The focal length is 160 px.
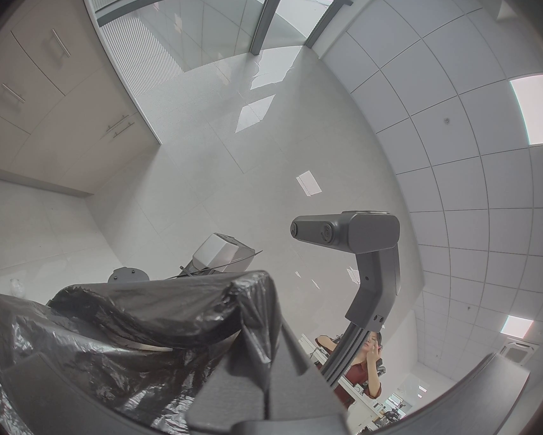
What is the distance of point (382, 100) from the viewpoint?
4.745ft

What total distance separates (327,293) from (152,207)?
1.70 meters

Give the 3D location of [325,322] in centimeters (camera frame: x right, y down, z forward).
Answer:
(57.5, 107.1, 147.7)

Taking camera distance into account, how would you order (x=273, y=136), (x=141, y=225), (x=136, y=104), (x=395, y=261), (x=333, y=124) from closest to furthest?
(x=395, y=261) → (x=136, y=104) → (x=141, y=225) → (x=273, y=136) → (x=333, y=124)

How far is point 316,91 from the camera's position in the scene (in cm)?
153.2

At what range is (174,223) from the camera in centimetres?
108.6

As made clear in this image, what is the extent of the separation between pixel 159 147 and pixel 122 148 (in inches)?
11.92

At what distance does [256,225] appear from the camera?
1282 millimetres

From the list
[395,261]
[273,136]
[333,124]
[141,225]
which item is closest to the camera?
[395,261]

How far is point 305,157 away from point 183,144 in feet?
3.35

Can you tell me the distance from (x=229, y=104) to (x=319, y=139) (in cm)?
88.8

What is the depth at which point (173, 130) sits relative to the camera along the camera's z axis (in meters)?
1.09

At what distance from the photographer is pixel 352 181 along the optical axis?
1615mm

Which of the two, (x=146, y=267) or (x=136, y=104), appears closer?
(x=136, y=104)

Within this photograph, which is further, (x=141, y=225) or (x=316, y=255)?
(x=316, y=255)

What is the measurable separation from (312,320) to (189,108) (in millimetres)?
2208

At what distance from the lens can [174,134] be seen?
1.09 metres

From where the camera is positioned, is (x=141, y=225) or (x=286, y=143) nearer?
(x=141, y=225)

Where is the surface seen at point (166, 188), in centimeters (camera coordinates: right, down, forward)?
(-76.3, -22.3, 107.2)

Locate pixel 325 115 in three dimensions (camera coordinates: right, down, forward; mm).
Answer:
(565, -1067, 1542)

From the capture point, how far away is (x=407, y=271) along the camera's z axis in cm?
196.6

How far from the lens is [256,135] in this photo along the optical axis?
130.1cm

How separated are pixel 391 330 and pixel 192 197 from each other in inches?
124.84
